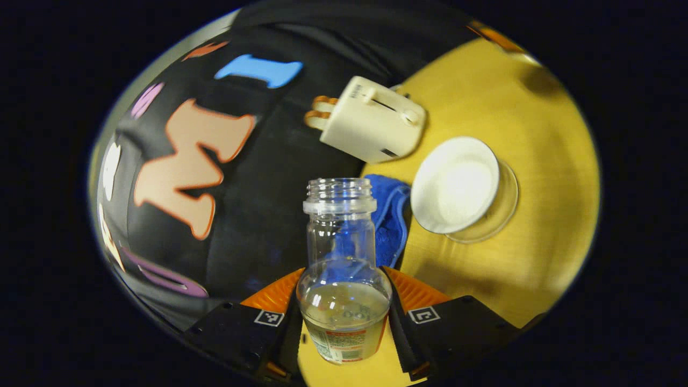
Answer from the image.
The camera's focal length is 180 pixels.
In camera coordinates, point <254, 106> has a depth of 38.6 centimeters.
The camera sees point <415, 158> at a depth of 29.3 centimeters.
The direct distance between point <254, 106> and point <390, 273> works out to 54.2 centimeters.
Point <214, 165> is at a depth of 33.7 centimeters.
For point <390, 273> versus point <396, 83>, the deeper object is point <396, 83>.
